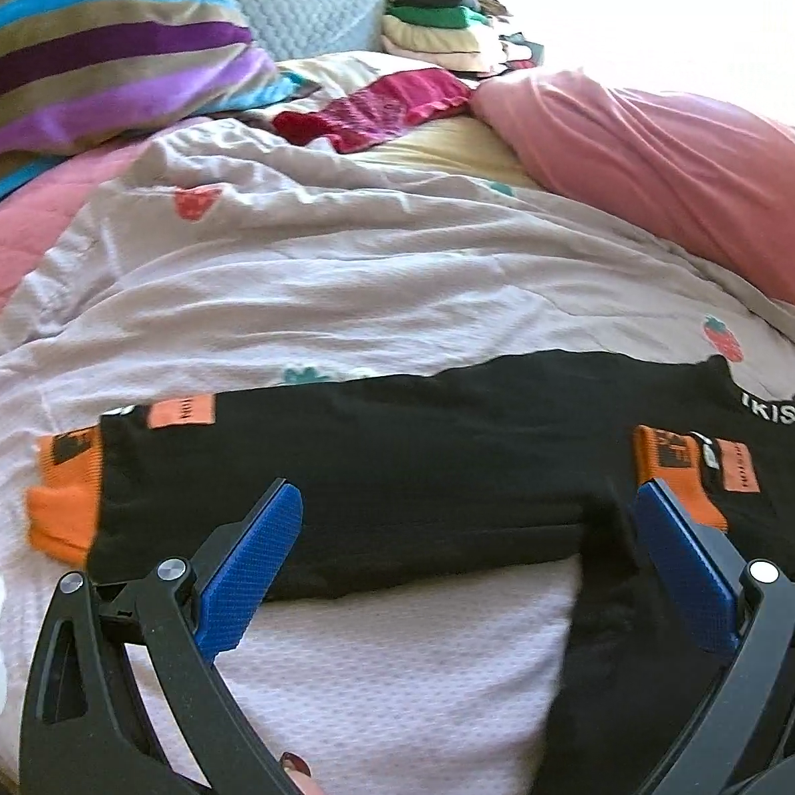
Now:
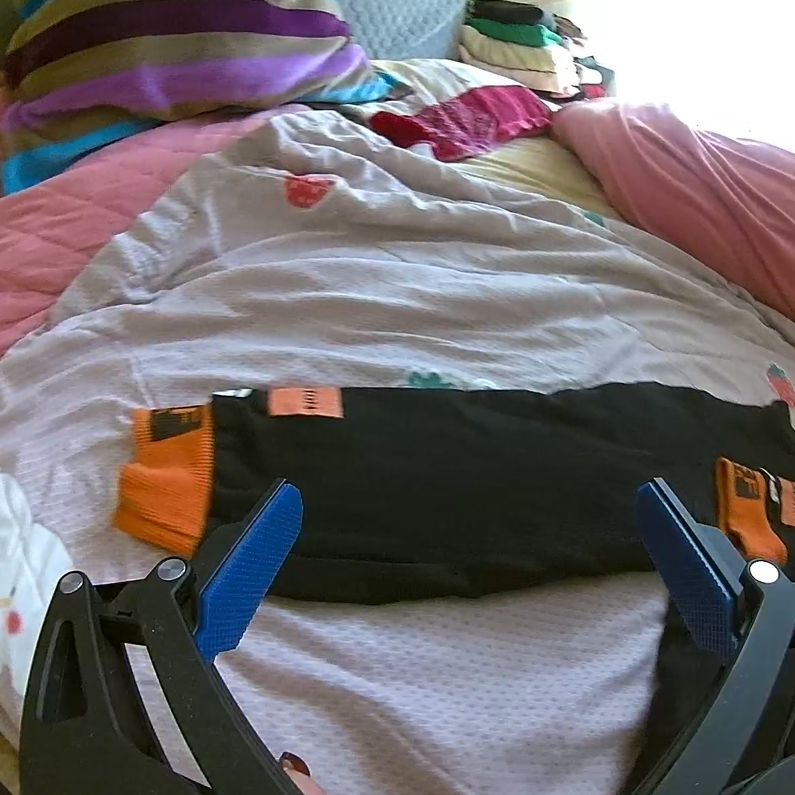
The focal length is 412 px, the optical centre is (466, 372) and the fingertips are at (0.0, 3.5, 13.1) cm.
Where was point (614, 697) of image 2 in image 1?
[504, 705]
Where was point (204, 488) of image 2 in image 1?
[94, 503]
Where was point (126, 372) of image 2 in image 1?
[37, 403]
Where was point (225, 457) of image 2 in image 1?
[111, 472]
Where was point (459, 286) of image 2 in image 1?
[338, 275]
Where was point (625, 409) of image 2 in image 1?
[518, 383]
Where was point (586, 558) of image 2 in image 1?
[456, 551]
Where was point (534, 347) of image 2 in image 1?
[422, 328]
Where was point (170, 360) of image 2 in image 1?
[72, 387]
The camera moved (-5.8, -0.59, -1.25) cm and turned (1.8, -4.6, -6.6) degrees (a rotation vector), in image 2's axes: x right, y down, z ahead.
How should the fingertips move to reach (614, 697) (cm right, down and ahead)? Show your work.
Same point in image 1: (504, 705)
Lens distortion: too large to triangulate
Depth ≈ 13.6 cm
Right of the camera ≈ 6.8 cm
Down from the camera ≈ 15.0 cm
From the fingertips = (right, down, depth) - fingertips = (6.8, 15.0, 13.6) - (0.0, 3.5, 13.1) = (6.8, 11.5, 0.5) cm
Between the fingers? no
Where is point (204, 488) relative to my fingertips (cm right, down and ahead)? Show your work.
Same point in image 1: (94, 503)
Lens distortion: too large to triangulate
Depth ≈ 15.9 cm
Right of the camera ≈ -12.3 cm
Down from the camera ≈ 5.5 cm
From the fingertips = (right, down, depth) - fingertips = (-12.3, 5.5, 15.9) - (0.0, 3.5, 13.1) = (-12.3, 2.0, 2.8) cm
Between the fingers? no
